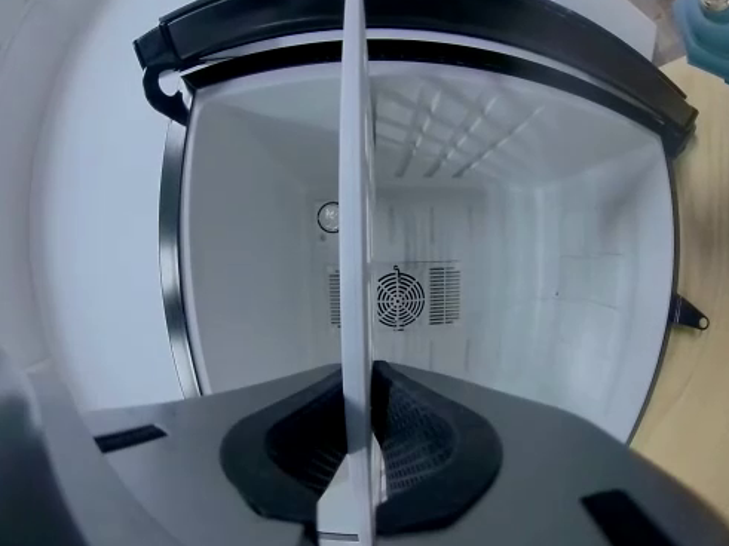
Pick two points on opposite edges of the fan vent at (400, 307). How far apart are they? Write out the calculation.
True size ≈ 8.1 cm
Endpoints: (400, 272), (400, 328)
Apparent size = 328 - 272 = 56 px
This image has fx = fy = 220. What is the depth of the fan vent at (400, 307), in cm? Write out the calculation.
Distance = focal length · true size / apparent size = 220 · 8.1 / 56 = 31.8 cm
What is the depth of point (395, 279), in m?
0.304
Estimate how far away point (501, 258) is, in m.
0.305
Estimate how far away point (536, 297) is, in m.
0.302
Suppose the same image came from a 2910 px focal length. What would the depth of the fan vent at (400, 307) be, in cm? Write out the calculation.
Distance = focal length · true size / apparent size = 2910 · 8.1 / 56 = 420.9 cm
